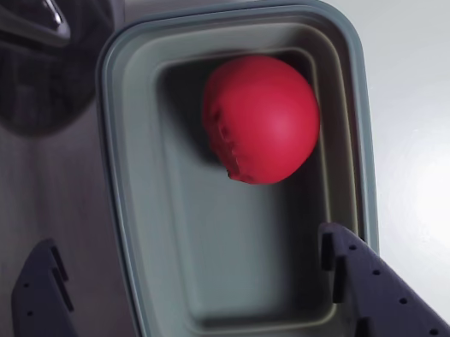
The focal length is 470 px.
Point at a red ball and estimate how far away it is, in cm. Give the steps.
Pixel: (261, 118)
Opposite edges: (260, 56), (260, 184)
Apparent size = 184 − 56 = 128 px
Real size ≈ 6.3 cm
Depth = focal length × real size / apparent size = 470 × 6.3 / 128 = 23.1 cm
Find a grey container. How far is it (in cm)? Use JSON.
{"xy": [237, 336], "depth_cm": 24.8}
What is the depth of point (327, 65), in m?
0.226
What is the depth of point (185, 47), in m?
0.229
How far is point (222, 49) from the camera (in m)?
0.240
